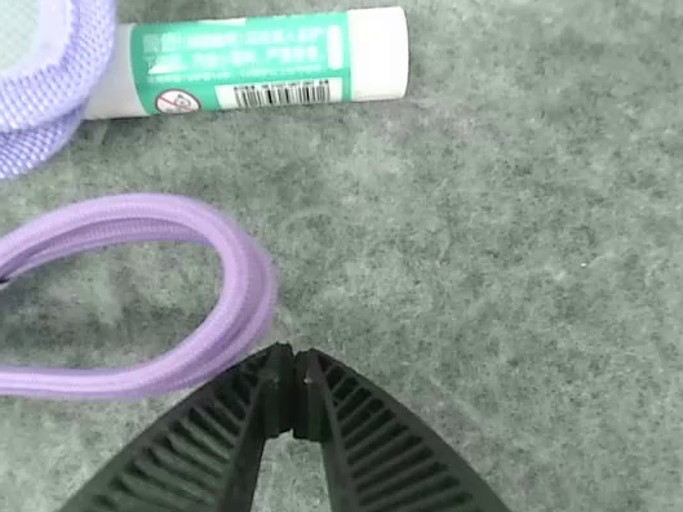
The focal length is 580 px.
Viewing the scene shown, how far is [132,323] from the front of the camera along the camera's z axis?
0.439ft

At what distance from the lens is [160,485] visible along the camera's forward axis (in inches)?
3.46

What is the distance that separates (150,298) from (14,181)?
43mm

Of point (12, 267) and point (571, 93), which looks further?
point (571, 93)

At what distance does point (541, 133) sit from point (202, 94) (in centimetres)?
8.0

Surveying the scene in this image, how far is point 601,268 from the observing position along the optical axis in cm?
13.7

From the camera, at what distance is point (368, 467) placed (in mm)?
93

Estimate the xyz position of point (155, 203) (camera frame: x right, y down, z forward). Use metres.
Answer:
(-0.034, -0.010, 0.108)

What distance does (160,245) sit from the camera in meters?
0.14

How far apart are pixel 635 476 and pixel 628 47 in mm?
102

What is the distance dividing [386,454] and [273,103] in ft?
0.28

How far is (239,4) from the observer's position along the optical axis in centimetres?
14.5

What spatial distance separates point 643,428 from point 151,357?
0.11 meters

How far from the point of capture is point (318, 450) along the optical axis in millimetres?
130

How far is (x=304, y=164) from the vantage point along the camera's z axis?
13.9 centimetres

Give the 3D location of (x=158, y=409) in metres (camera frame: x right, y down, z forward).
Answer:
(-0.042, 0.035, 0.132)

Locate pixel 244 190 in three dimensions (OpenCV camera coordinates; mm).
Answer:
(-23, -16, 138)

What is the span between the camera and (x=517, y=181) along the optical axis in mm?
140

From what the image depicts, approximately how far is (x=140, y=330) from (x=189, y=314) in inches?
0.46
